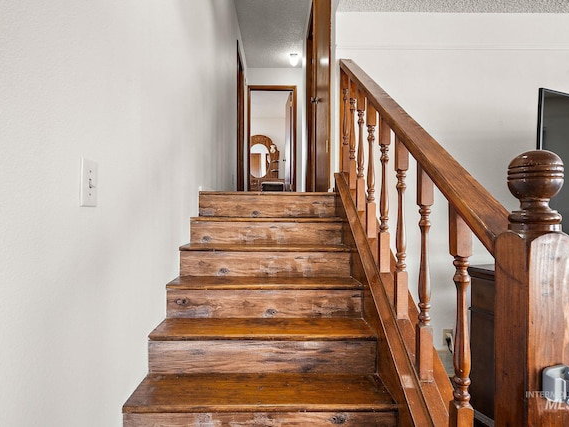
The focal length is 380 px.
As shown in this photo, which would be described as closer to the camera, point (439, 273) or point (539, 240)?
point (539, 240)

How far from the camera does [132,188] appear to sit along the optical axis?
130 cm

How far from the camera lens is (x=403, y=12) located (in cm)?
247

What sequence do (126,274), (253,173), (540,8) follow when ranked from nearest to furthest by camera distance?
(126,274) → (540,8) → (253,173)

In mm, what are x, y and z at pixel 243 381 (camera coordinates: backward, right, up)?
(-1407, -151, -616)

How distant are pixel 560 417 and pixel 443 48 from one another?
7.77ft

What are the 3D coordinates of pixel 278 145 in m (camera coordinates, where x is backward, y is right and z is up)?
(-10.74, -0.17, 1.90)

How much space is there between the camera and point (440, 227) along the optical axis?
8.14 feet

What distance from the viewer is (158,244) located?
1.61 m

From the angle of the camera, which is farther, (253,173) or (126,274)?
(253,173)

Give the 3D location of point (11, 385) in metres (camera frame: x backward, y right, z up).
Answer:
(-0.69, -0.50, -0.31)

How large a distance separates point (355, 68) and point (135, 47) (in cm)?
120

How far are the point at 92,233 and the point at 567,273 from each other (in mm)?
1056

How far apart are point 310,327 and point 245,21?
14.5ft

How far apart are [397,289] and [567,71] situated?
7.26ft

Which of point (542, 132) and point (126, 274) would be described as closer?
point (126, 274)

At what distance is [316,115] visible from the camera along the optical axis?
3.67 metres

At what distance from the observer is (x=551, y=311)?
0.70m

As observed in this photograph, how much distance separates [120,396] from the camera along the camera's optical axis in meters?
1.20

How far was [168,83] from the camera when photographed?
5.79 ft

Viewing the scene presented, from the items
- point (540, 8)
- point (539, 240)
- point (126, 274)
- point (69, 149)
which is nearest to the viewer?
point (539, 240)

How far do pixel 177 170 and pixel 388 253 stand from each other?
1.12m

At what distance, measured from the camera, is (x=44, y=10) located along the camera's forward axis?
766mm
